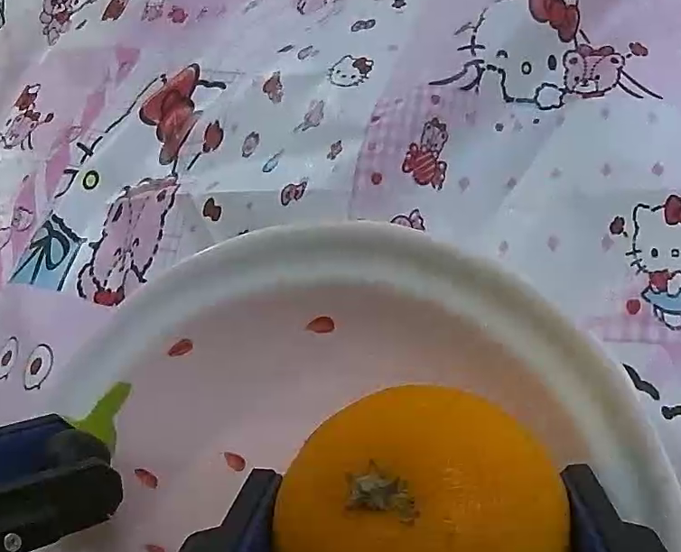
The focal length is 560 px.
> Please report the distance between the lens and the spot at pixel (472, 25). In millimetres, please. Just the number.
184
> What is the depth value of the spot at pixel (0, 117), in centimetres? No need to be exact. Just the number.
33
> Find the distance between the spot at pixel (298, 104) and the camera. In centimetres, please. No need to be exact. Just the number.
20
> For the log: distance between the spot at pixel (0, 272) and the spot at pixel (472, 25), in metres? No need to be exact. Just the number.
0.24
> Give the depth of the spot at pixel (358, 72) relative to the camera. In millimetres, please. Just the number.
195
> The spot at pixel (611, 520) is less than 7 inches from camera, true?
yes
